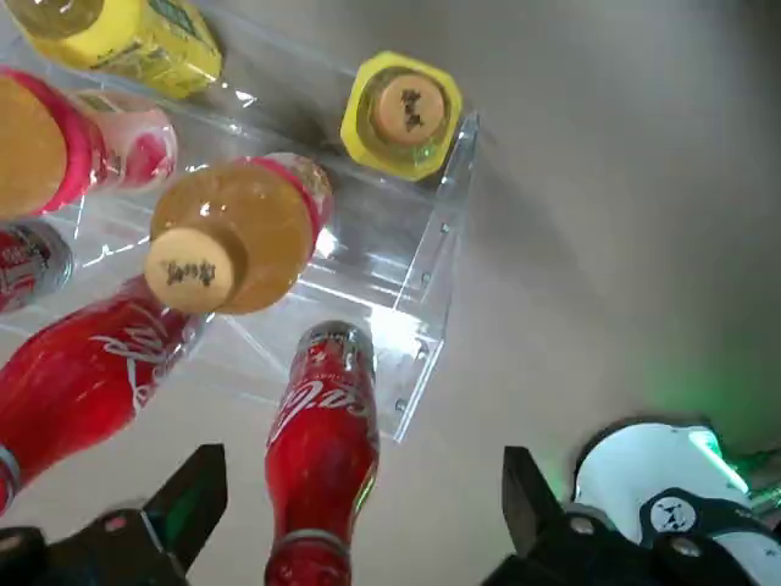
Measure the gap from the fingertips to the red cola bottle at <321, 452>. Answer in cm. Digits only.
4.1
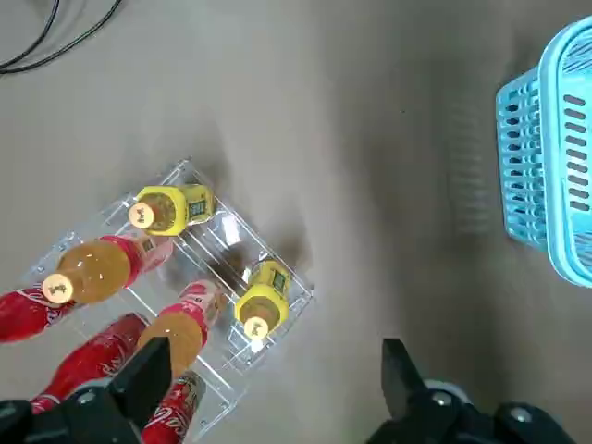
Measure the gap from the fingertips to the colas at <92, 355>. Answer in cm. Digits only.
30.9
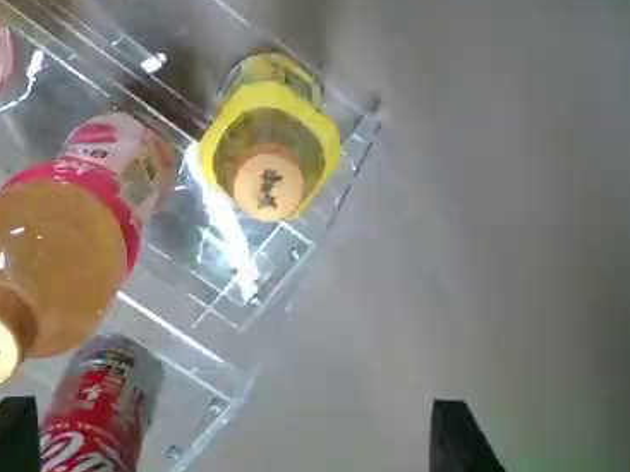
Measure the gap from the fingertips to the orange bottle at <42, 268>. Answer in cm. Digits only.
11.1
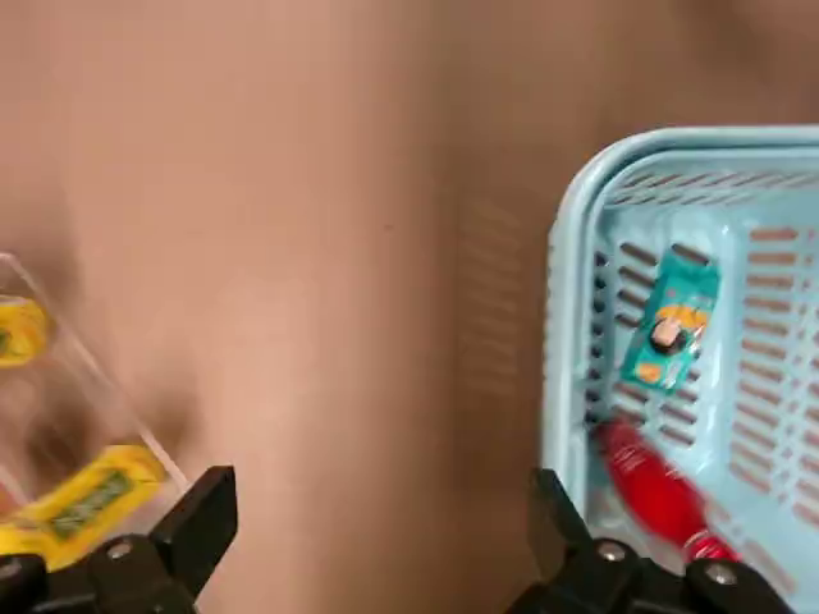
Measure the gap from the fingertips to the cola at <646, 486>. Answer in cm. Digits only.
31.0
